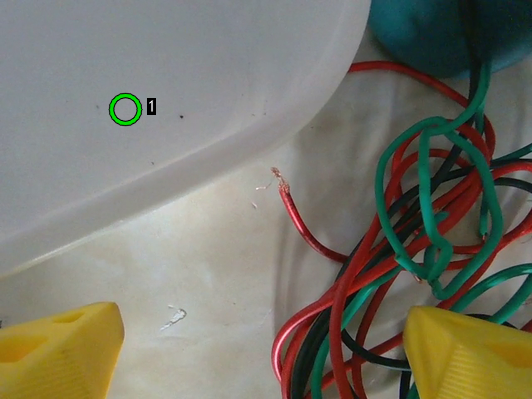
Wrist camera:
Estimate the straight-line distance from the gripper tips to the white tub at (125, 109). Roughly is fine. 9 centimeters.
